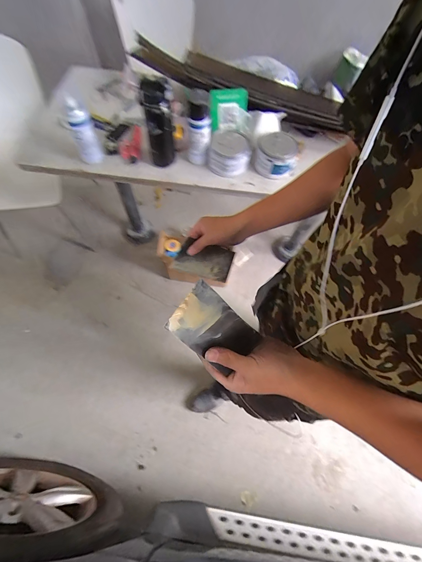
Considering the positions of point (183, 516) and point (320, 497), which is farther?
point (320, 497)

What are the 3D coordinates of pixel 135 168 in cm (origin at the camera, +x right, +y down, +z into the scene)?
(-23.9, -36.0, 82.6)

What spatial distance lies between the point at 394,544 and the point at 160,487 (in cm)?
81.2

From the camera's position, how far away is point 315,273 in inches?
14.03

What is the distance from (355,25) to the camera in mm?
1297

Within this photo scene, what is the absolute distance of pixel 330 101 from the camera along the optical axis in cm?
90.6

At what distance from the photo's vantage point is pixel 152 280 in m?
1.43

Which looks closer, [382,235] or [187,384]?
[382,235]

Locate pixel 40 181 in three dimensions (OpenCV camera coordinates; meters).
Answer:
(-0.792, -0.465, 1.207)

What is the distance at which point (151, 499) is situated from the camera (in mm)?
1024

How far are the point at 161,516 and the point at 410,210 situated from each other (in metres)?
1.01

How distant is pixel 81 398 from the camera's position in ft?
3.76

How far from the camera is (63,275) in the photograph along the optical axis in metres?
1.56

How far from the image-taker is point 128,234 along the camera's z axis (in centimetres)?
152.9

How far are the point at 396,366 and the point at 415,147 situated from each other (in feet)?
0.69

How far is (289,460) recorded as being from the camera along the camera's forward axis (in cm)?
112.3

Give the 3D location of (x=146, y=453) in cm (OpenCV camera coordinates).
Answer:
(-27.5, 73.4, 110.7)

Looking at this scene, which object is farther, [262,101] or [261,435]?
[261,435]

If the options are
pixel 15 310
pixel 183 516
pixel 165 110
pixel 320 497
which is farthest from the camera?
pixel 15 310

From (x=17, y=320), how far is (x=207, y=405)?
108.6cm

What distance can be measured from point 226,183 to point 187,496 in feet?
3.96

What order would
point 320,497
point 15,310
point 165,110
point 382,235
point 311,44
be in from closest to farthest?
1. point 382,235
2. point 165,110
3. point 320,497
4. point 311,44
5. point 15,310

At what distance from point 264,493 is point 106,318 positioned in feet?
3.39
